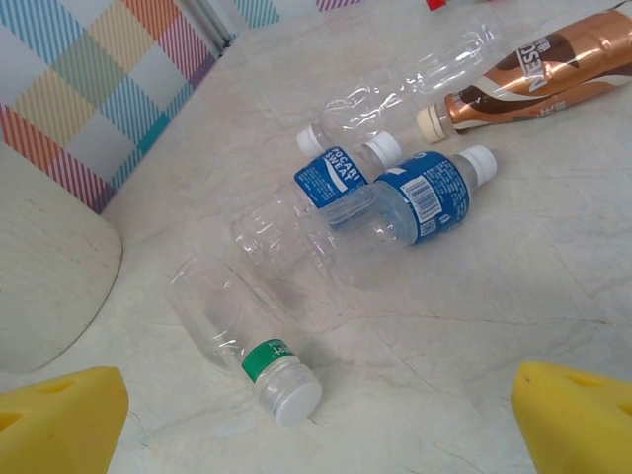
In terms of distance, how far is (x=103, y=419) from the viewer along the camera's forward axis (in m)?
0.084

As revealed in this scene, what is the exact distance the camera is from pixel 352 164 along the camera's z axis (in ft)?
1.027

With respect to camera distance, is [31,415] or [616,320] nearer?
[31,415]

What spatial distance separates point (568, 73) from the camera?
27.8 cm

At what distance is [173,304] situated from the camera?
1.291 feet

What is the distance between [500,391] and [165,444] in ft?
0.863

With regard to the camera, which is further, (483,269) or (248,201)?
(248,201)

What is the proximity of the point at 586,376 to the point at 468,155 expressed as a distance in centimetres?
24.5

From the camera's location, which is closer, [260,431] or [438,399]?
[438,399]

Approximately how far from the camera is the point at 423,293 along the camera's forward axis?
0.289 meters

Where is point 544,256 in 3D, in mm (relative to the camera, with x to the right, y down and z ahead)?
(159, 12, 263)

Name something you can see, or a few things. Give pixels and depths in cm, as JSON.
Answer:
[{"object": "brown bottle", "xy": [553, 60], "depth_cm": 28.0}, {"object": "green-labelled bottle", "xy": [238, 332], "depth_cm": 33.6}]

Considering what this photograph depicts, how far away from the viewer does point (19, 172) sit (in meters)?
0.397

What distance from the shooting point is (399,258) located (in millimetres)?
315

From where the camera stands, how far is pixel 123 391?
94 mm

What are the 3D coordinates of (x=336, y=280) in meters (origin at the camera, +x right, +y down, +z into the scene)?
(0.021, 0.036, 0.328)

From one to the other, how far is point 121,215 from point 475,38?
498 millimetres

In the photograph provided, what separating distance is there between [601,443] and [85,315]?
0.497 m
